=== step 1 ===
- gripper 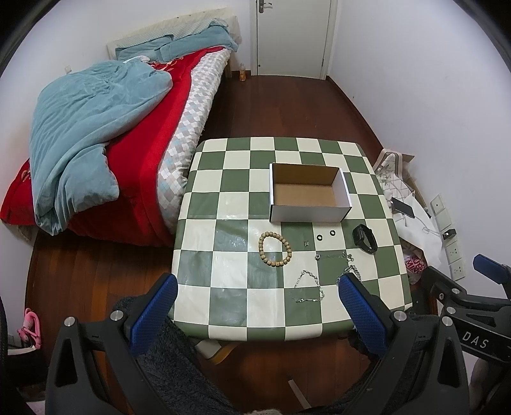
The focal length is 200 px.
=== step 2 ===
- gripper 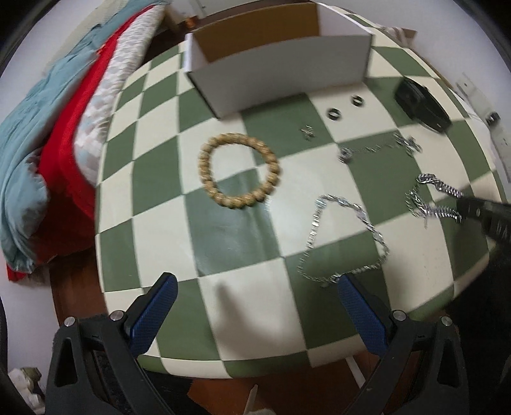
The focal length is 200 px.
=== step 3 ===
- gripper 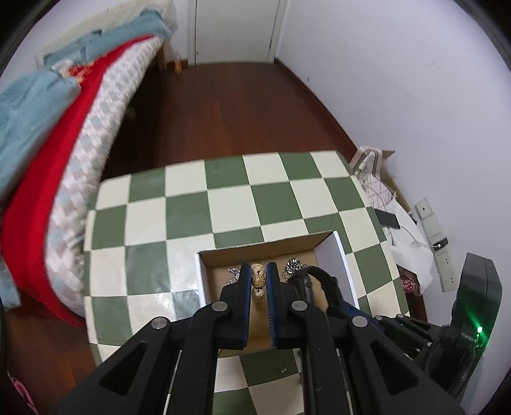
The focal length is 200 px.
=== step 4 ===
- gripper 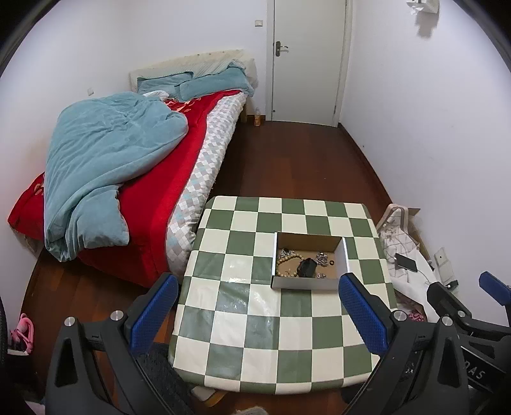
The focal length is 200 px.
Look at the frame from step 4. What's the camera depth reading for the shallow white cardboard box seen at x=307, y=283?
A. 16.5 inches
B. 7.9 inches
A
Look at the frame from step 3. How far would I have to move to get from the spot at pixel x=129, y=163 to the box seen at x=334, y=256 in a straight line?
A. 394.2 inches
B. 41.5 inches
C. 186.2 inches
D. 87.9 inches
B
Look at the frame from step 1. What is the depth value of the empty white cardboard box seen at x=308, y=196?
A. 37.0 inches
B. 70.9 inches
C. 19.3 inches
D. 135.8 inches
C
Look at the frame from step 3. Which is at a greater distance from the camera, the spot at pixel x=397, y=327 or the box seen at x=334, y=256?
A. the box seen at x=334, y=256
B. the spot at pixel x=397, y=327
A
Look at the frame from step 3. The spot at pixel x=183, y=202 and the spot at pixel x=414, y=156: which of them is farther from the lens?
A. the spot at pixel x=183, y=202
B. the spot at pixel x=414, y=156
B
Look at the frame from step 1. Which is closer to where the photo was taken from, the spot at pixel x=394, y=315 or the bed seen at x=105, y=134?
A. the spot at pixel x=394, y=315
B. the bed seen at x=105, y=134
A
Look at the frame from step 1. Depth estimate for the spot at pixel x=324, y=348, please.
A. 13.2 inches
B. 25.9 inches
B
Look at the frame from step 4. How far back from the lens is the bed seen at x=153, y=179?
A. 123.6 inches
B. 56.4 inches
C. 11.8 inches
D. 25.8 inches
D
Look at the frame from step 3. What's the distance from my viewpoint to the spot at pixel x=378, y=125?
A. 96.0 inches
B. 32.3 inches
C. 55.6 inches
B
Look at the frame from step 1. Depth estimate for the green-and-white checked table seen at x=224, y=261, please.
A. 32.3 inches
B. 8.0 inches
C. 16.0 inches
C
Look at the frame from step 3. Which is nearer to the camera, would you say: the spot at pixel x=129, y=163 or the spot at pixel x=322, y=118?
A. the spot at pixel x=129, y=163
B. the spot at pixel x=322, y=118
A
